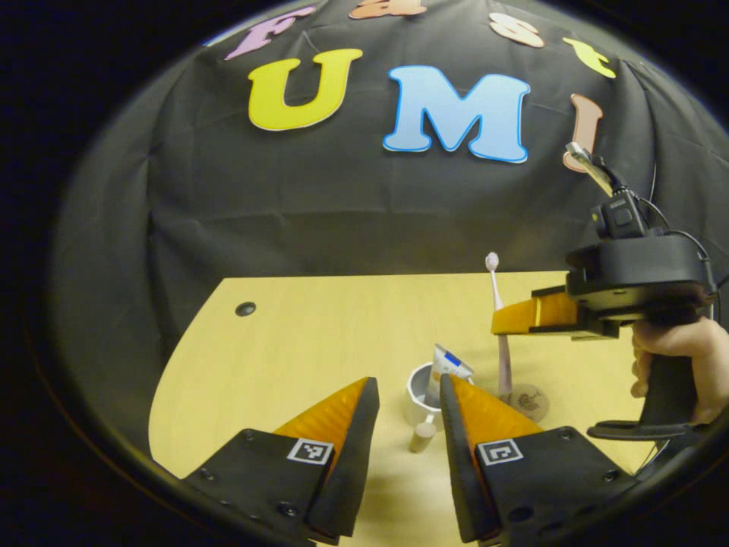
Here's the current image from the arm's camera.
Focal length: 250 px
<question>Compare the depth of the cup at x=421, y=391 and the desk at x=307, y=334; which is closer to the camera?</question>
<answer>the cup</answer>
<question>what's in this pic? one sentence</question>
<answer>A gripper with orange-lined jaws faces a white cup with a tube in it on a light wooden table, while a second hand-held gripper on the right is by a toothbrush.</answer>
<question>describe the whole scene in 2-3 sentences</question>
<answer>A fisheye view looks over a light wooden table with a white cup holding a tube, plus a toothbrush and a round brown coaster-like disc nearby. Two black jaws with orange pads and printed square markers come in from the bottom, and a hand on the right holds another black and orange gripper. Behind the table, a dark cloth backdrop has colorful cut-out letters reading "Fast UMI".</answer>
